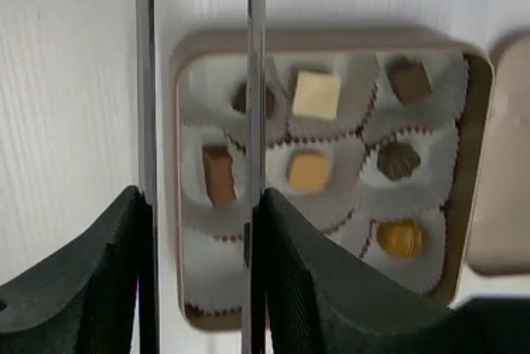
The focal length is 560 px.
### After turning the image a quarter turn clockwise, would the brown chocolate at (216, 159) sit below or above the tan round chocolate at (399, 237)?
Above

### Seen from the wrist camera, if a straight sideways move brings the gripper against the tan round chocolate at (399, 237), which side of the tan round chocolate at (399, 237), left or right, stays untouched?
Right

